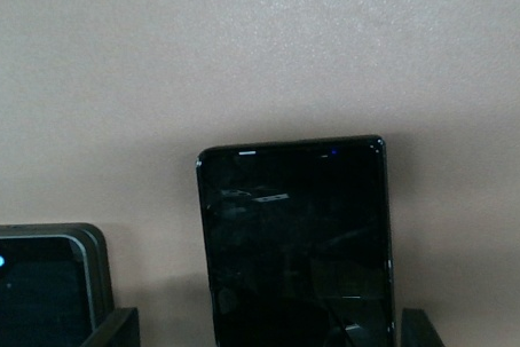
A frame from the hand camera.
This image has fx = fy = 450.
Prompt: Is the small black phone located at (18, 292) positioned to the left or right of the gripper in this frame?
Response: left

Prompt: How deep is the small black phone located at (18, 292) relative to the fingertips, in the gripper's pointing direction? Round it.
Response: approx. 1 centimeter

